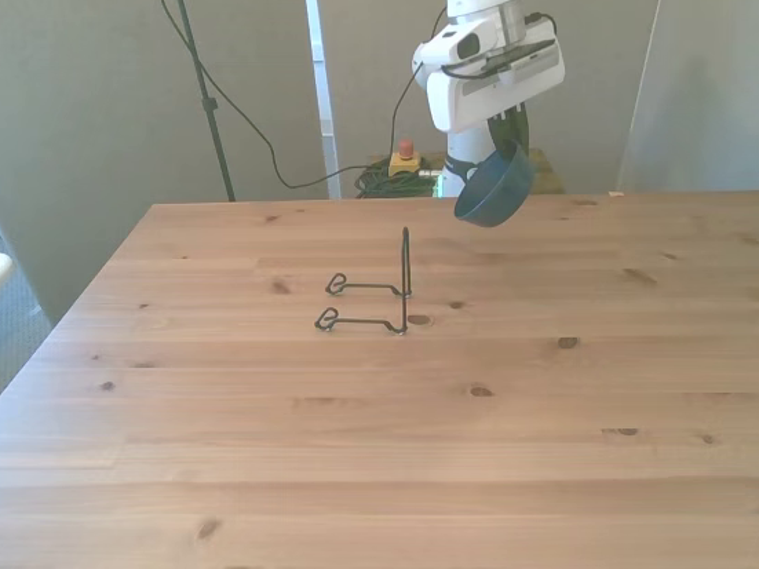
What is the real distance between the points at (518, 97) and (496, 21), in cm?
10.6
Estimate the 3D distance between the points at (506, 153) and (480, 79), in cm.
11.3
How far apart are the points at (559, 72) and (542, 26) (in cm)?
6.4
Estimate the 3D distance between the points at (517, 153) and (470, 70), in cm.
13.7
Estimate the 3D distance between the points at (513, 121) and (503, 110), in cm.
2.5
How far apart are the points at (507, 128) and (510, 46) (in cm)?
10.2
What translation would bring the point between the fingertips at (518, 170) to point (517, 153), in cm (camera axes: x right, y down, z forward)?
-0.7, -1.9, -2.3
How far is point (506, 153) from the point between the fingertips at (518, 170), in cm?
3.3
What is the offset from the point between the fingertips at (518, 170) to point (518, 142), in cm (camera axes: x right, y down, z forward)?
-0.6, -3.3, -2.4
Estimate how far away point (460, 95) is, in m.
0.640
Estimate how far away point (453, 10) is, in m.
0.630
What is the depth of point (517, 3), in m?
0.621
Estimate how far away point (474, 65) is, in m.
0.628
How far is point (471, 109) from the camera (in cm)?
65.2
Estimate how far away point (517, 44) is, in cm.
65.7
